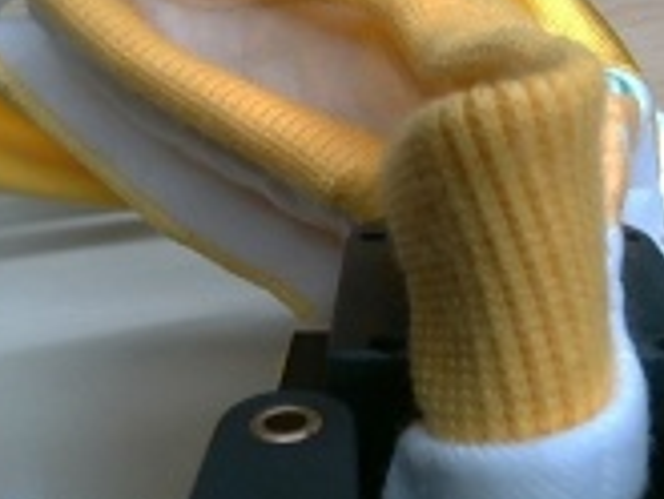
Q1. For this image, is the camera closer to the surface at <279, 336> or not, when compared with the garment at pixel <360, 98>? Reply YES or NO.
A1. NO

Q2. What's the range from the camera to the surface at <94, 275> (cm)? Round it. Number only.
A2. 27

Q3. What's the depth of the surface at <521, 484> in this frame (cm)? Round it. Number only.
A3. 7

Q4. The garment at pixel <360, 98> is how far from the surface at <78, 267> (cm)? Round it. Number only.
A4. 17

